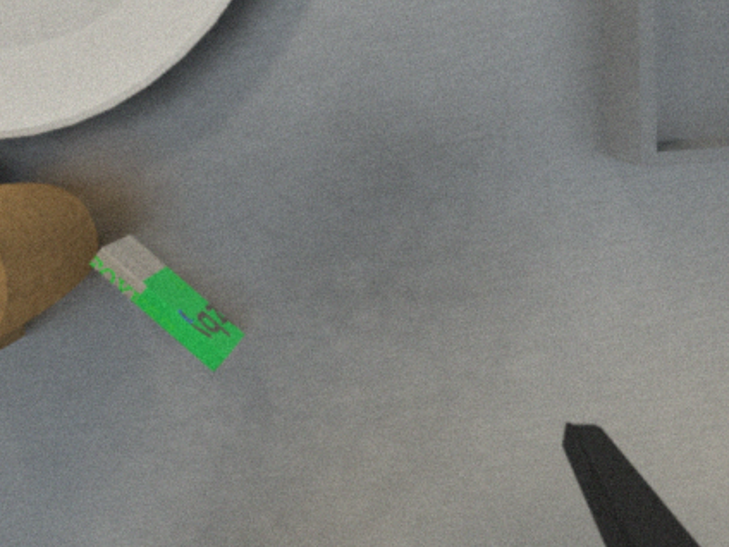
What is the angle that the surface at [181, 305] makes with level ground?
89°
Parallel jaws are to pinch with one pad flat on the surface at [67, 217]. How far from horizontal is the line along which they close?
5°
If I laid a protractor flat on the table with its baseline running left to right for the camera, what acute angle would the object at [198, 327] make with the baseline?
41°
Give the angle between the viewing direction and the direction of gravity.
15°
